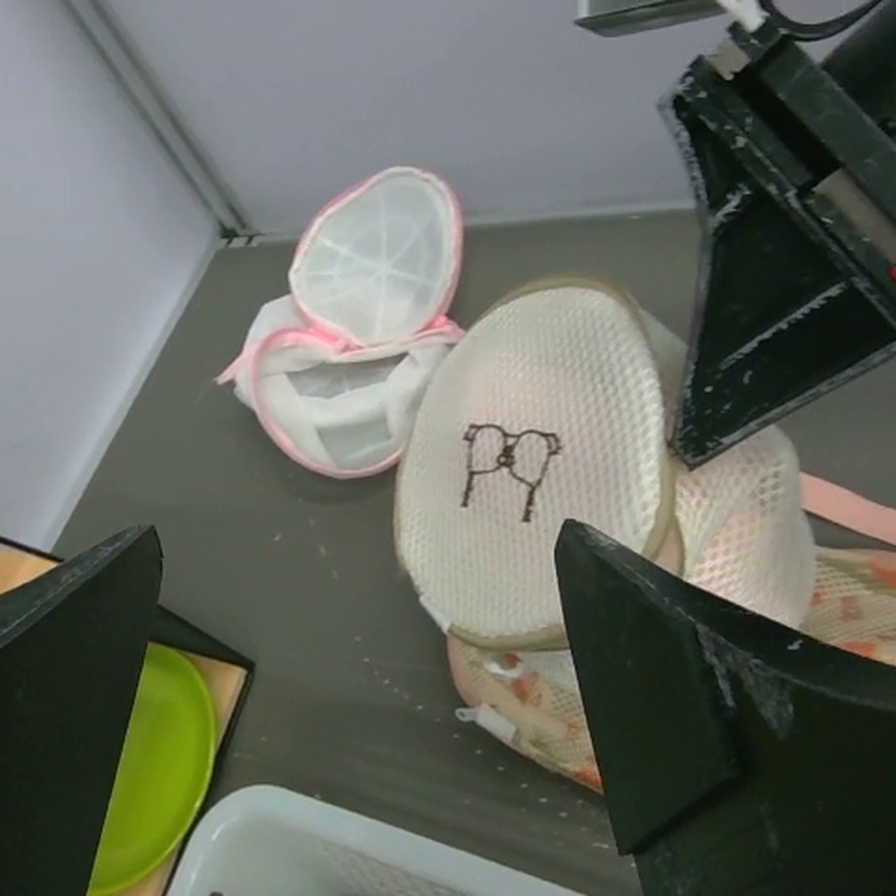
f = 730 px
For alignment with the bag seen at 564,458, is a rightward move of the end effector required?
yes
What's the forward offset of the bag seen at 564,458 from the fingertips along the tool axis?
10.2 centimetres
